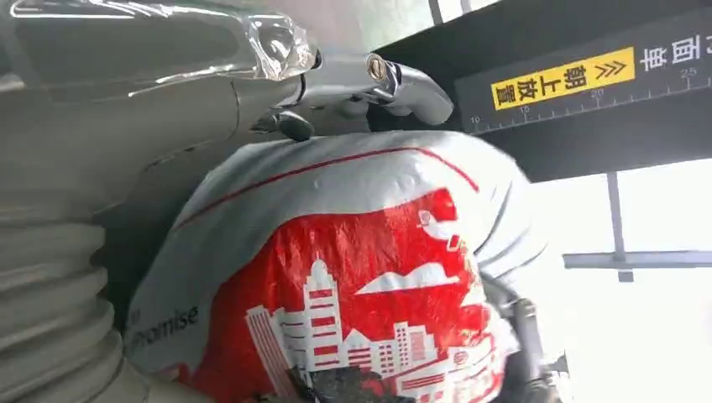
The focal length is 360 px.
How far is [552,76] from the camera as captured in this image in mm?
269

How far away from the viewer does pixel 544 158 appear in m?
0.29

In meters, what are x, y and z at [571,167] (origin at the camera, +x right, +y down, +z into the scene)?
(0.168, -0.029, 0.288)

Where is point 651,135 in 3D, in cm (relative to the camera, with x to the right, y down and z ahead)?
(20.9, -4.9, 25.6)

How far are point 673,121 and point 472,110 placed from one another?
0.454ft

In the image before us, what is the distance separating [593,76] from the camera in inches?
10.14

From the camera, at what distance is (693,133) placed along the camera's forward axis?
0.25m

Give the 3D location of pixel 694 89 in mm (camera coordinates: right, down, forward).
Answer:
(221, -76, 236)

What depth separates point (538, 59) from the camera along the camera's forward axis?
0.27 meters

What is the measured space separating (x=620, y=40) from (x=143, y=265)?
12.58 inches

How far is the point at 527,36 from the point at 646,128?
0.355ft

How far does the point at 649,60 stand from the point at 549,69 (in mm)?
60

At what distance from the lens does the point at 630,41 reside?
0.24 metres

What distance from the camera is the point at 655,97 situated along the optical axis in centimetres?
24.7

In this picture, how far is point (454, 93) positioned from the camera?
1.011 ft

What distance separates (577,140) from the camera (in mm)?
278
